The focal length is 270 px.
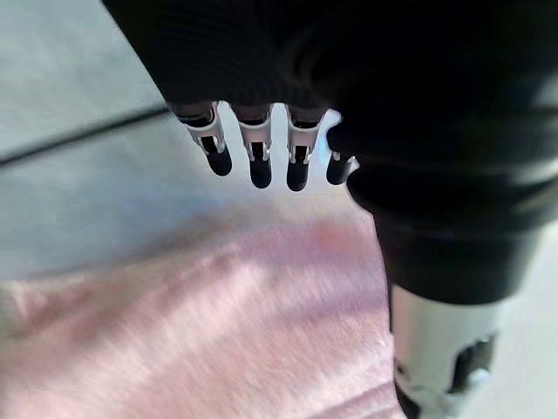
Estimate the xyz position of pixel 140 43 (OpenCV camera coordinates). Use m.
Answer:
(-0.037, -0.046, 0.069)

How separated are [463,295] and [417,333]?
0.084ft

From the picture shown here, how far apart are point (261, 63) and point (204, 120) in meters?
0.079

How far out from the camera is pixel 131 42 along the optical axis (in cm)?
6.9

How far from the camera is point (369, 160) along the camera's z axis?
0.212ft

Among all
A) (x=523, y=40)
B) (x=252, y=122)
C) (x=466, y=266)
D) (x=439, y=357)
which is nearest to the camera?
(x=523, y=40)

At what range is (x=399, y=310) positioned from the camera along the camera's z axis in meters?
0.086

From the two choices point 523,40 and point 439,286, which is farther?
point 439,286

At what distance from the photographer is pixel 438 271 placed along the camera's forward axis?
2.49 inches

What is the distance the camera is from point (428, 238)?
6.0 centimetres

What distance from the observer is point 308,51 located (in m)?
0.061

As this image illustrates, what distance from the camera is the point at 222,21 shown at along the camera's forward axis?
0.193 ft

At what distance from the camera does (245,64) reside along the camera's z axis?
7.1 centimetres

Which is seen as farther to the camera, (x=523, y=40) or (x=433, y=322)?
(x=433, y=322)

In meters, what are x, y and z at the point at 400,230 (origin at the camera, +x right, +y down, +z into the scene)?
(0.027, 0.001, 0.065)

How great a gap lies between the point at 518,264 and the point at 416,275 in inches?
0.84

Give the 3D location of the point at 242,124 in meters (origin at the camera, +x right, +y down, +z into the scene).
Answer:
(-0.026, -0.060, 0.164)

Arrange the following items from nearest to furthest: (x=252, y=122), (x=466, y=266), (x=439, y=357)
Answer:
(x=466, y=266) < (x=439, y=357) < (x=252, y=122)

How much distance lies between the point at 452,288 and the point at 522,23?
51 millimetres

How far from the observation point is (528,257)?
64 mm
